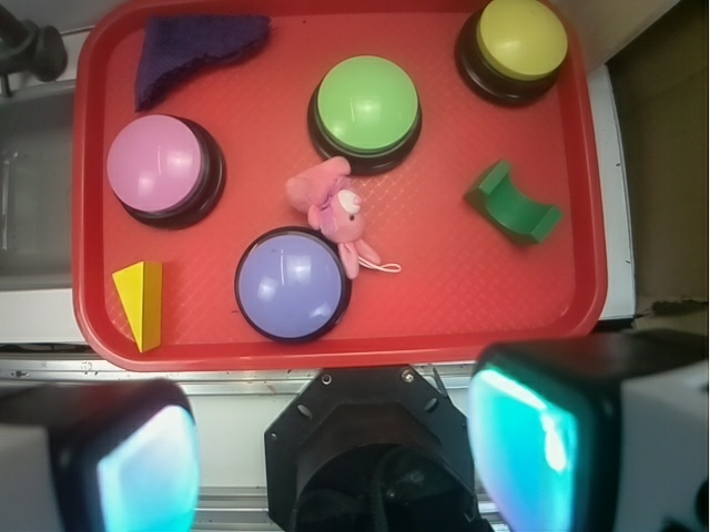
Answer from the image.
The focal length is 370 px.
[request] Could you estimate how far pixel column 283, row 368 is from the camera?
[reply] 10.8 inches
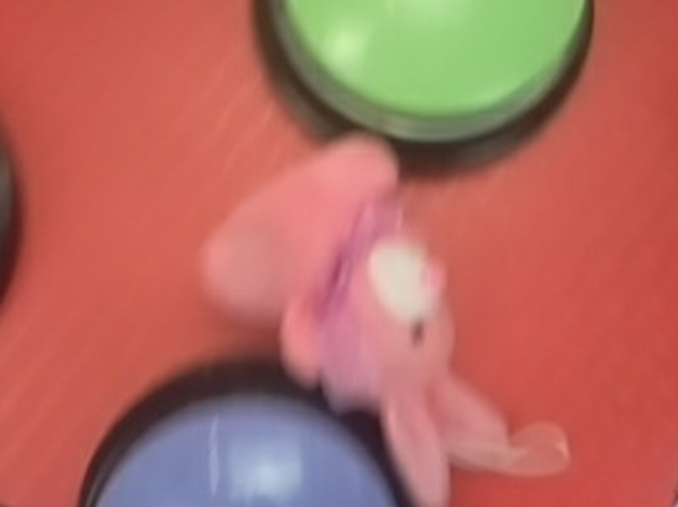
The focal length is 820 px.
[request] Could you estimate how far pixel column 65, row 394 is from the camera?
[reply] 8.5 inches
